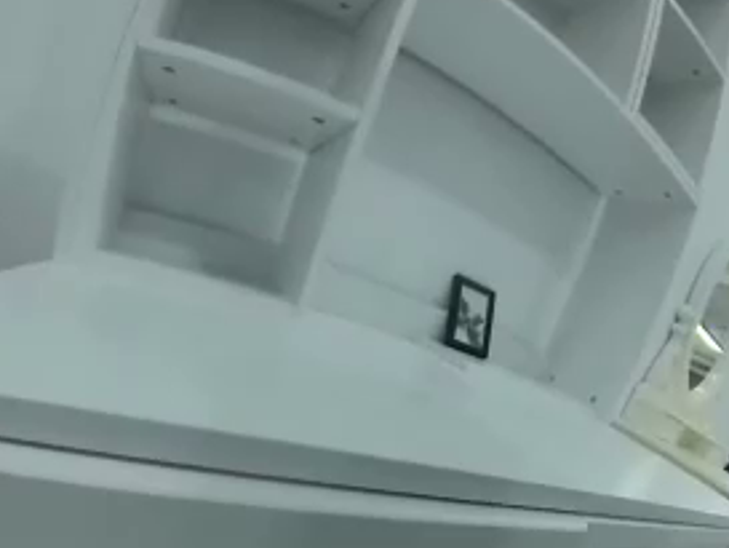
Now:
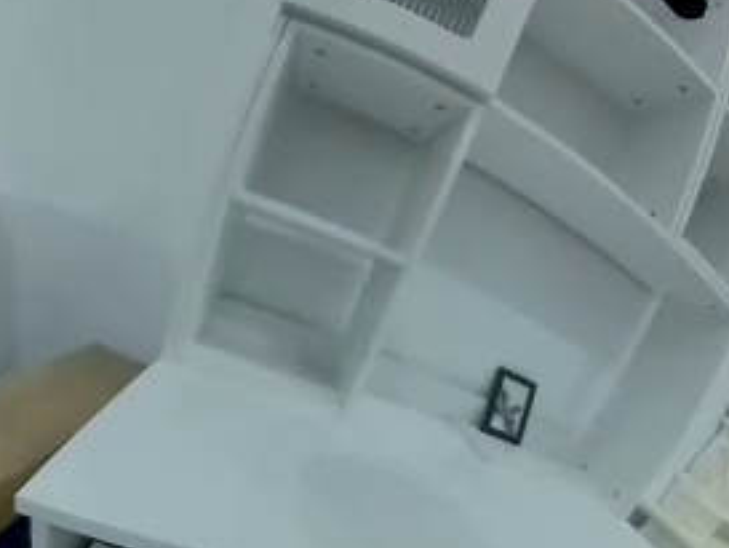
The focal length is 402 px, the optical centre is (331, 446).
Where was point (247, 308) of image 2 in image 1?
[161, 219]
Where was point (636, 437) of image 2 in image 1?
[604, 340]
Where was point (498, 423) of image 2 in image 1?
[461, 336]
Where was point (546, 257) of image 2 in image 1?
[492, 154]
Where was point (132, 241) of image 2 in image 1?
[17, 156]
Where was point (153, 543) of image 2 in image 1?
[10, 414]
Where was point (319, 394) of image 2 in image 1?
[259, 299]
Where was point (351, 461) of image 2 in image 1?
[324, 346]
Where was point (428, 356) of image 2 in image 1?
[378, 265]
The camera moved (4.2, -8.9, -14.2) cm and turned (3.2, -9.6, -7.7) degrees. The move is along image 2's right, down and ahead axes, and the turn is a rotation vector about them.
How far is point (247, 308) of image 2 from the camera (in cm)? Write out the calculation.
Match in image 1: (161, 219)
Lens distortion: too large to triangulate
Estimated depth ~ 79.3 cm
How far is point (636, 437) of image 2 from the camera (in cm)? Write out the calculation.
Match in image 1: (604, 340)
Lens distortion: too large to triangulate
Estimated depth ~ 87.5 cm
